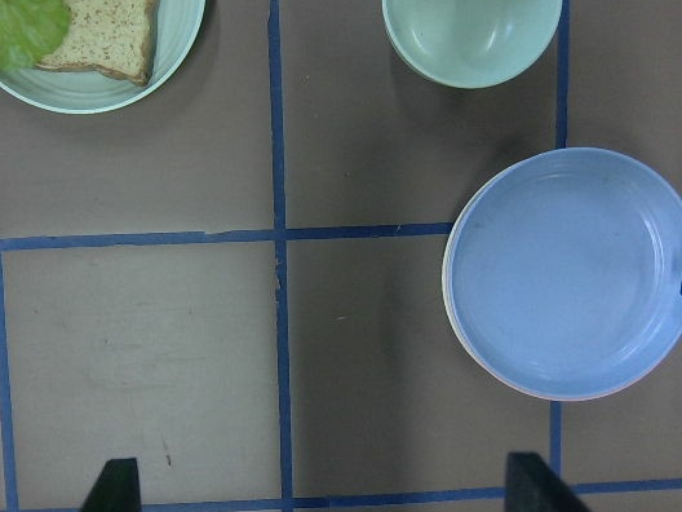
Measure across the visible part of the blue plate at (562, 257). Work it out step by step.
Actual span ≈ 20.3 cm
Edge pixels: (561, 149), (561, 398)
Span in the image = 398 − 149 = 249 px
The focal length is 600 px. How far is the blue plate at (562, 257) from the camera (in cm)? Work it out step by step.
Depth = focal length × actual span ÷ span in the image = 600 × 20.3 ÷ 249 = 48.9 cm
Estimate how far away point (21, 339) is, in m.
0.510
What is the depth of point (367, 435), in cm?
52.7
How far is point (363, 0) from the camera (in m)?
0.493
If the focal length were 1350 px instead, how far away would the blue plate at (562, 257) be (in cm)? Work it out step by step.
Depth = focal length × actual span ÷ span in the image = 1350 × 20.3 ÷ 249 = 110.1 cm
